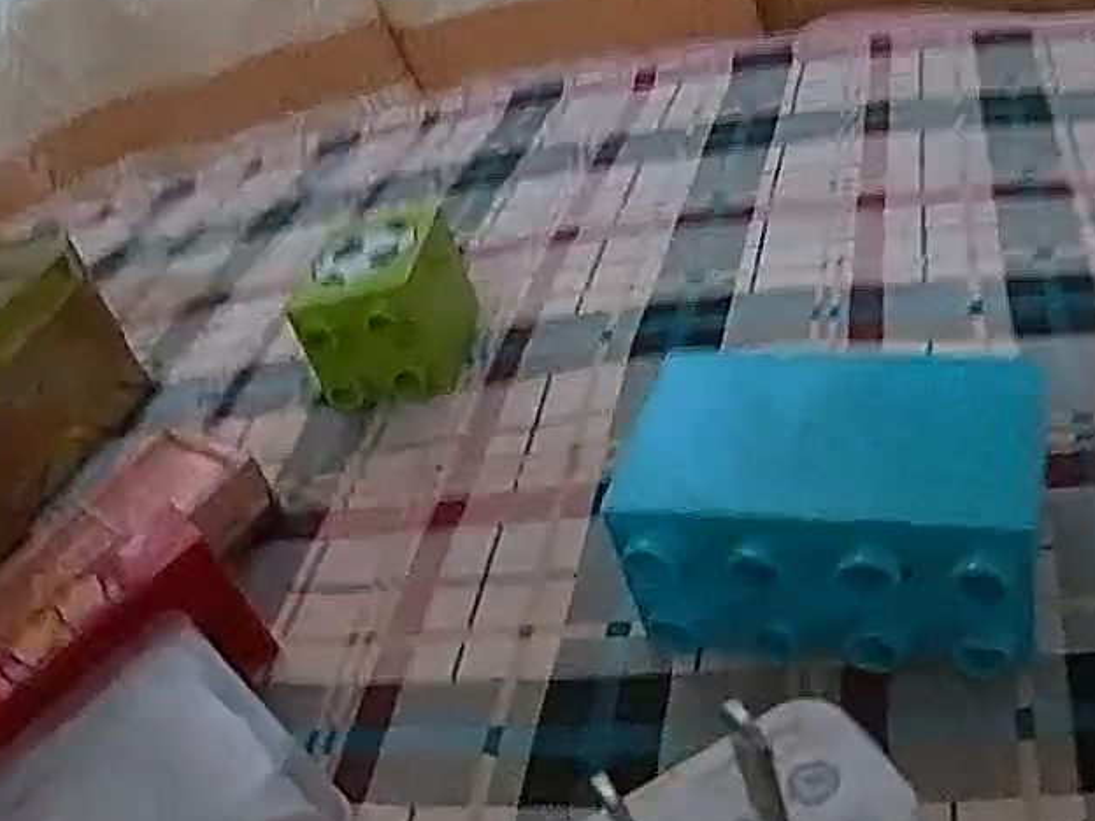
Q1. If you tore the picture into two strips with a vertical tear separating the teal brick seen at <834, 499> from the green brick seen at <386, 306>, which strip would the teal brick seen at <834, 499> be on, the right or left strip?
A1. Right.

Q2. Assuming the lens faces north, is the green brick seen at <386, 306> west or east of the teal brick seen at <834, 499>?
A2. West.

